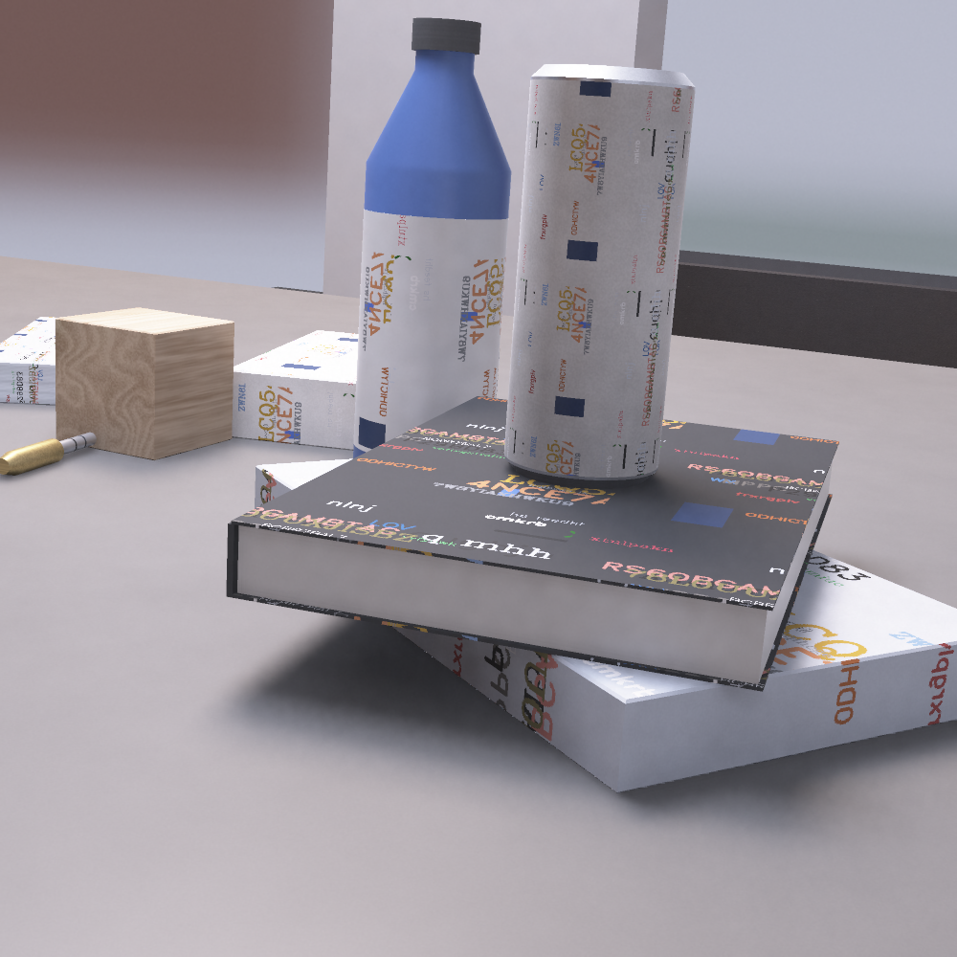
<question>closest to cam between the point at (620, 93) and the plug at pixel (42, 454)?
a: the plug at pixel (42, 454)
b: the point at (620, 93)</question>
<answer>b</answer>
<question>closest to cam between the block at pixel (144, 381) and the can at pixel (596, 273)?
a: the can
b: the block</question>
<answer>a</answer>
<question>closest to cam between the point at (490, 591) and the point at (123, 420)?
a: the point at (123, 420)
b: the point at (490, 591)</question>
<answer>b</answer>
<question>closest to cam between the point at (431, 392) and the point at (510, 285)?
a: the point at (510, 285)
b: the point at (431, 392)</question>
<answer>b</answer>
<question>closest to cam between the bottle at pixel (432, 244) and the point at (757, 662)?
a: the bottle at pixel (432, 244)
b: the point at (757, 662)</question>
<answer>b</answer>
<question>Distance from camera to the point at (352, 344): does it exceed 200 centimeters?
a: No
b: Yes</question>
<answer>a</answer>
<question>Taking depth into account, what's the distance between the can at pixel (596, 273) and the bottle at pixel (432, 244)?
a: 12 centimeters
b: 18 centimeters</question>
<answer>b</answer>
